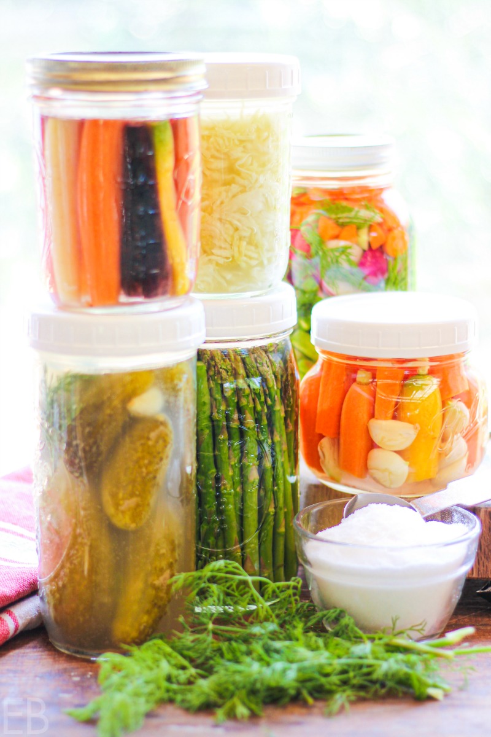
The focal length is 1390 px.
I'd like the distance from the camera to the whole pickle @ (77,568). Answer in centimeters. Approx. 73.1 centimeters
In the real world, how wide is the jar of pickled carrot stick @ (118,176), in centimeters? Approx. 8.1 centimeters
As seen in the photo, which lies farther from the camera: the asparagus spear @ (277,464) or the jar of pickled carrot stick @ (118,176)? The asparagus spear
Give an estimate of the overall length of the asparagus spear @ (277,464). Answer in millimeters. Approx. 132 millimeters
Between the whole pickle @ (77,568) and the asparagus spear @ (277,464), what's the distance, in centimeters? Approx. 13.6 centimeters
